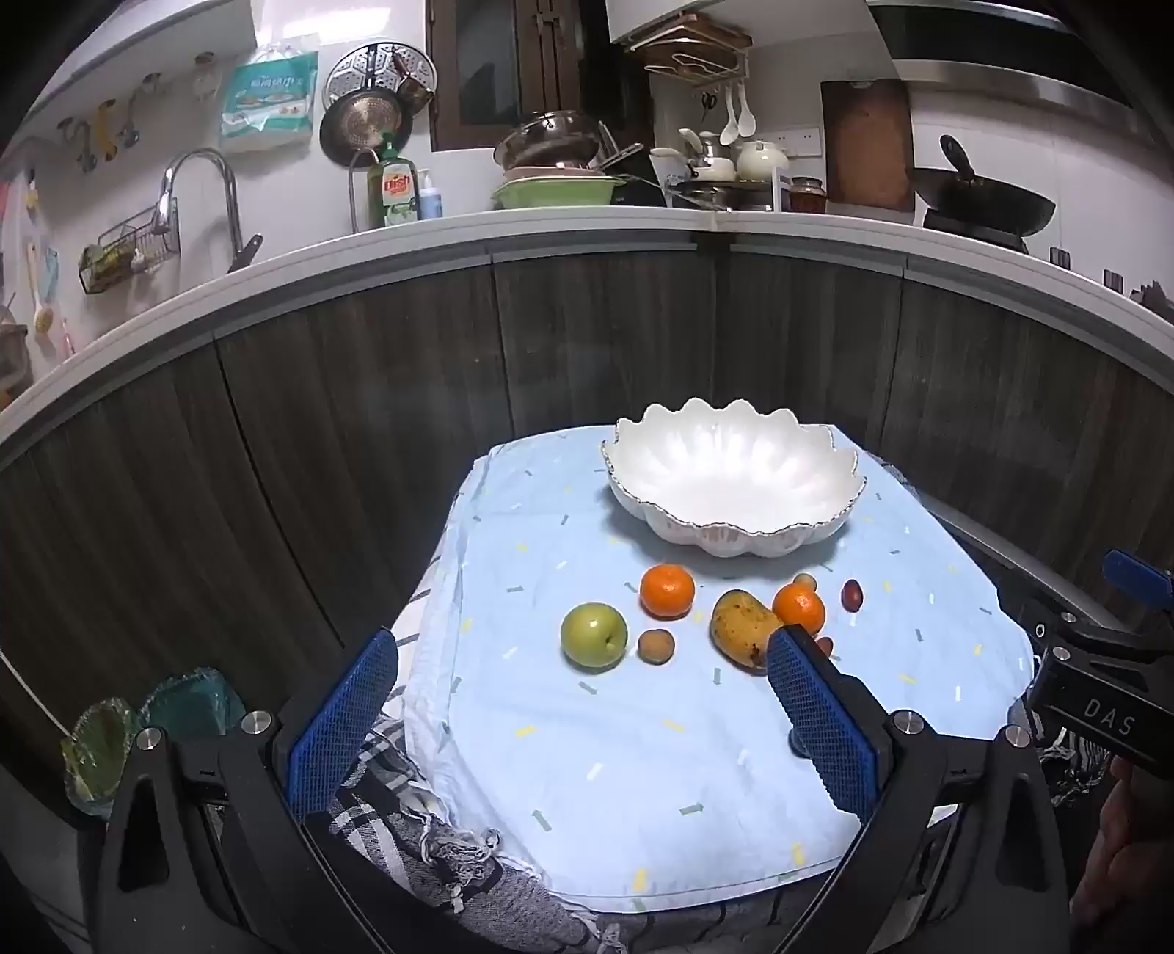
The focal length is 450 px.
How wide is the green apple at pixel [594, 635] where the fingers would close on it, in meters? 0.049 m
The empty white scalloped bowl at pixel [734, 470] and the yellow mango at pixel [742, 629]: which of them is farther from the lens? the empty white scalloped bowl
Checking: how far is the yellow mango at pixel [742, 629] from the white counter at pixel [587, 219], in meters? 0.589 m
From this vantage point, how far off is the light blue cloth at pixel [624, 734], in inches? 10.5 in
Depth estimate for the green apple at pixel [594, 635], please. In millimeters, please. 302 mm
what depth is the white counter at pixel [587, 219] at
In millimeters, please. 579 mm
